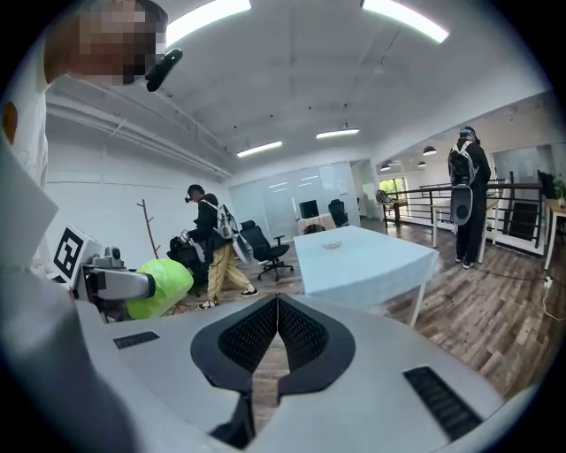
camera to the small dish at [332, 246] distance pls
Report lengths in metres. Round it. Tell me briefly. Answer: 1.0 m.
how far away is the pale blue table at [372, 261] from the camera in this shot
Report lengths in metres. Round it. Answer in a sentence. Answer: Its depth is about 0.7 m.
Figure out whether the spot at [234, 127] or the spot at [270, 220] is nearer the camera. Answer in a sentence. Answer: The spot at [234, 127] is in front.
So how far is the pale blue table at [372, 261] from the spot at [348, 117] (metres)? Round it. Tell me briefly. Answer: Roughly 4.7 m in a straight line.
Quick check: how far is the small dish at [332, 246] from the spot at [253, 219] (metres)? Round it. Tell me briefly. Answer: Looks like 3.9 m.
